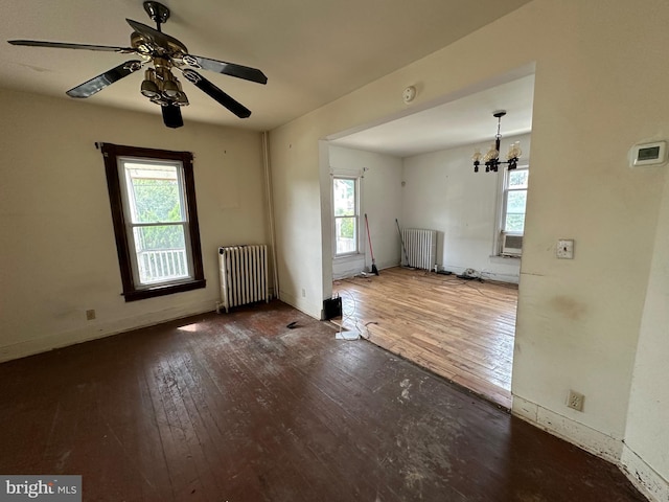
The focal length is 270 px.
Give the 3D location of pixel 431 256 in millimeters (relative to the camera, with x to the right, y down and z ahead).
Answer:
(2141, 127, 5891)

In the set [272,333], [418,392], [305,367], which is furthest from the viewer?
[272,333]

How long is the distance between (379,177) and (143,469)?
18.6 feet

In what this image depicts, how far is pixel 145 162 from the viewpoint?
3.23m

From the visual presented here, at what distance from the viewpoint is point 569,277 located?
5.03 feet

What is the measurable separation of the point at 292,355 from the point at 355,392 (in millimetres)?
821

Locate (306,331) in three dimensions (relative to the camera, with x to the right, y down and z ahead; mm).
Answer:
(-330, 952, 3168)

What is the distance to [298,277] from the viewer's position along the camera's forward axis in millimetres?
3822

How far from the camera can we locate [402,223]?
21.5ft

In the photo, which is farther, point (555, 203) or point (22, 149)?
point (22, 149)

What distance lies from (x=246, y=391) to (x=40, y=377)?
191 centimetres

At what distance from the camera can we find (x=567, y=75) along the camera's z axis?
1.44 m

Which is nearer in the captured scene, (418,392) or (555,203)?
(555,203)

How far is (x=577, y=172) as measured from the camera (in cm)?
146

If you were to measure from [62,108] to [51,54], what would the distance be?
108cm

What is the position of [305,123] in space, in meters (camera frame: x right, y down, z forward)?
(-0.35, -1.56, 3.27)

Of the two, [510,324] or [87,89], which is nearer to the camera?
[87,89]

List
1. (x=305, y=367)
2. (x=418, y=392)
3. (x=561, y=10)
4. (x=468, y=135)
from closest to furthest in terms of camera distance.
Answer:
(x=561, y=10) → (x=418, y=392) → (x=305, y=367) → (x=468, y=135)

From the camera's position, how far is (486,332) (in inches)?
118

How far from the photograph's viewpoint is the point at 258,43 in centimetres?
182

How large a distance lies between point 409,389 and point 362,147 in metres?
4.47

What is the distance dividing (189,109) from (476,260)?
5.34 meters

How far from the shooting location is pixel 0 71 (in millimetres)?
2094
